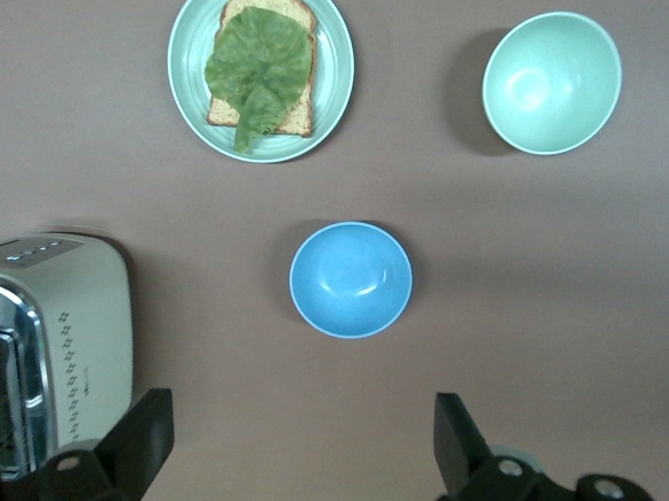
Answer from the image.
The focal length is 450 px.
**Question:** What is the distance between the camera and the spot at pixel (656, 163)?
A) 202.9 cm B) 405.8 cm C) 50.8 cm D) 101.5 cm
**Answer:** C

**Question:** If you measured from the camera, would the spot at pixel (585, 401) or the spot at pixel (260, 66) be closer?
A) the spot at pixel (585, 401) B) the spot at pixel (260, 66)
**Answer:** B

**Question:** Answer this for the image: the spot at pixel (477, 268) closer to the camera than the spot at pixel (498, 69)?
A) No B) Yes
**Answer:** A

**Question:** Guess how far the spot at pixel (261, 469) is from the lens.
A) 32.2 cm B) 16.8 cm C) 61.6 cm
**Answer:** C

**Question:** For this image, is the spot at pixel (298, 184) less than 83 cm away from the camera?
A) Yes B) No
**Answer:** A

